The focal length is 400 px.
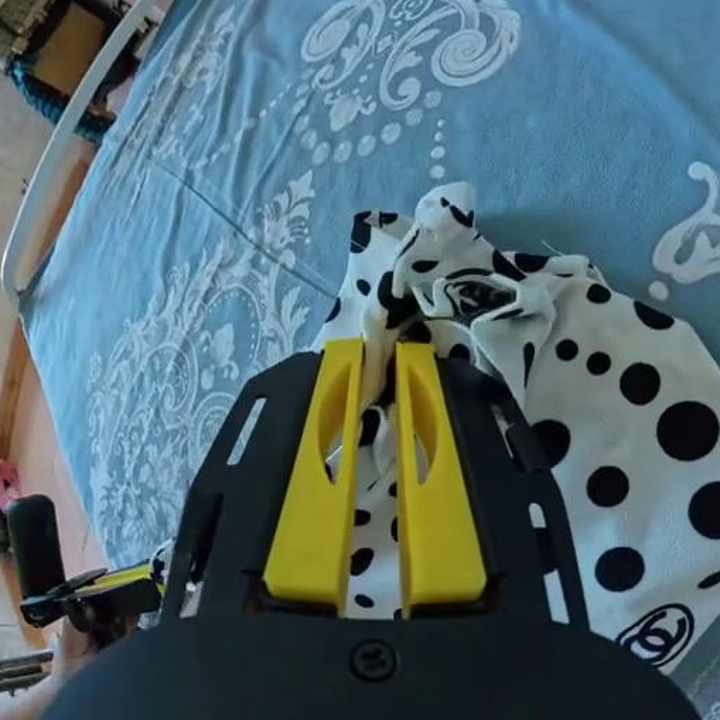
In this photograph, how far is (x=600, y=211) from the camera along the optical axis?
251 mm

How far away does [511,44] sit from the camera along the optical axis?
297mm

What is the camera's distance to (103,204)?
0.74 m

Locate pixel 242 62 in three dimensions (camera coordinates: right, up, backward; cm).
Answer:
(-20.2, 49.4, -53.8)

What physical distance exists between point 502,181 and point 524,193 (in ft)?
0.07

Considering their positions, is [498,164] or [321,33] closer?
[498,164]

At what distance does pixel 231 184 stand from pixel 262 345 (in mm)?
241

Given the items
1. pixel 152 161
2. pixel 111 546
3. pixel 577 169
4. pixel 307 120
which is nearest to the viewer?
pixel 577 169

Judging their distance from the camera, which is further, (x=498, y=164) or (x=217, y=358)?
(x=217, y=358)

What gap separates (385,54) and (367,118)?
96 mm

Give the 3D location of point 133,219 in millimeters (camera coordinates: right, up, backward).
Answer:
(-417, 254, -634)

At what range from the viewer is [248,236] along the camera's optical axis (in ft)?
1.47

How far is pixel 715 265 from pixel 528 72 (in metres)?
0.23

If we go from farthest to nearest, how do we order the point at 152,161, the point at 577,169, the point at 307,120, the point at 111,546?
the point at 152,161 → the point at 111,546 → the point at 307,120 → the point at 577,169

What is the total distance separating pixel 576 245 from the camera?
26.0 centimetres

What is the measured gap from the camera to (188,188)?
0.54 meters

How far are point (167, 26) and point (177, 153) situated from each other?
600mm

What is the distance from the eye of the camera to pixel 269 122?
468mm

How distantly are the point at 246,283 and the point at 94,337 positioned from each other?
429mm

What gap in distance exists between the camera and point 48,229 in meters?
2.75

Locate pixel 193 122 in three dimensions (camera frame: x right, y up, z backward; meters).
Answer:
(-0.293, 0.409, -0.582)

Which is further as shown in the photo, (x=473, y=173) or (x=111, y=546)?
(x=111, y=546)

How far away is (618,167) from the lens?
0.797 ft
